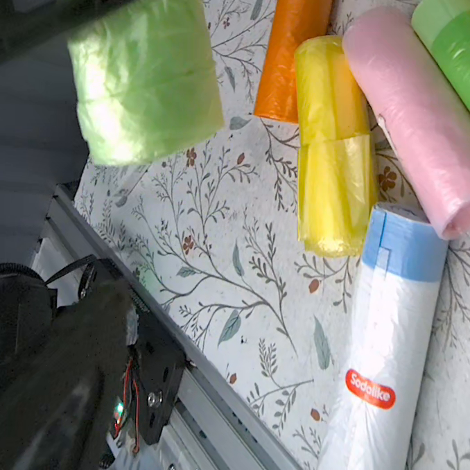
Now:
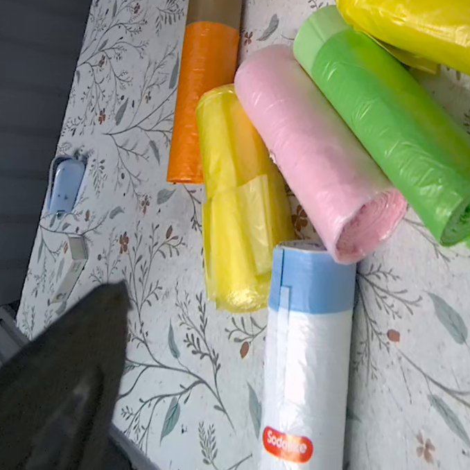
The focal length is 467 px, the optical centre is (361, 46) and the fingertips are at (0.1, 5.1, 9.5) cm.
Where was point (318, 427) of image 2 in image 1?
[402, 382]
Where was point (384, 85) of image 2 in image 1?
out of view
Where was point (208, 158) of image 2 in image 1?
[307, 105]
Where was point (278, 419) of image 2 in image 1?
[363, 365]
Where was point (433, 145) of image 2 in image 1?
out of view
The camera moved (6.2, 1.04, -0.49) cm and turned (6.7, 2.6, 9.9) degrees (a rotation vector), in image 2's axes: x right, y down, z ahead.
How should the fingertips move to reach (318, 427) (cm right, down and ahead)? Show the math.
Same point in image 1: (402, 382)
Lens distortion: small
With the camera's turn undone = (402, 382) rotated by (-6.7, -2.6, -9.9) degrees = (451, 458)
Parallax in x = 451 - 318 = 133 px
Pixels from centre = 451 - 361 = 90 px
Depth = (focal length · move right - pixels from centre · move ahead) / parallax = (467 · 6.2 - 90 · (-0.49)) / 133 = (2895.4 - (-44.1)) / 133 = 2939.5 / 133 = 22.1 cm
Right of the camera ≈ -2.0 cm
Down from the camera ≈ 16.9 cm
Offset = (right, down, depth) - fingertips = (-2.0, 16.9, 22.1) - (0.1, 5.1, 9.5) = (-2.1, 11.8, 12.6) cm
Between the fingers? no
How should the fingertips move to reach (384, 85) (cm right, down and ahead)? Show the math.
Same point in image 1: out of view, so can't triangulate
Estimated depth ≈ 24.4 cm
Right of the camera = (x - centre x) · depth / focal length = (384 - 361) · 24.4 / 467 = 1.2 cm
Down from the camera = (y - centre y) · depth / focal length = (85 - 46) · 24.4 / 467 = 2.0 cm
Offset = (right, down, depth) - fingertips = (1.2, 2.0, 24.4) - (0.1, 5.1, 9.5) = (1.1, -3.1, 14.9) cm
Between the fingers? no
